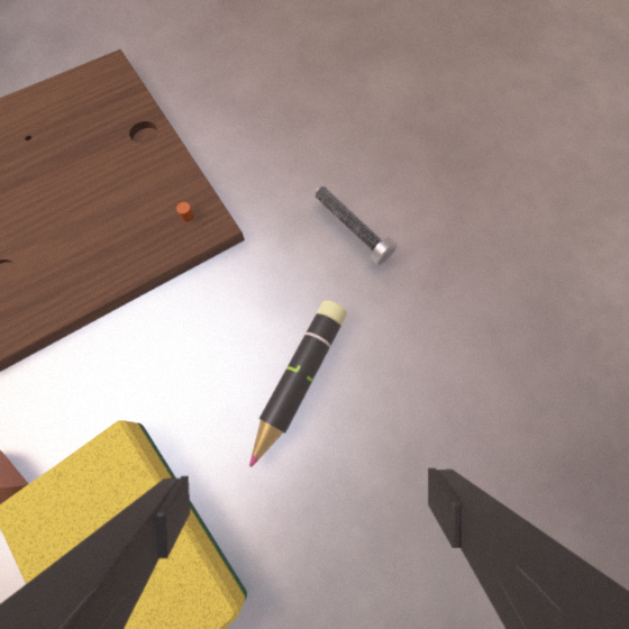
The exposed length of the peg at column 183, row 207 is 1.0 cm.
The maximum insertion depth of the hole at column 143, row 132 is 0.6 cm.
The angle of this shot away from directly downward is 20 deg.
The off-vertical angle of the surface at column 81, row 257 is 90 deg.
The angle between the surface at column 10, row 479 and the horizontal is 90 deg.
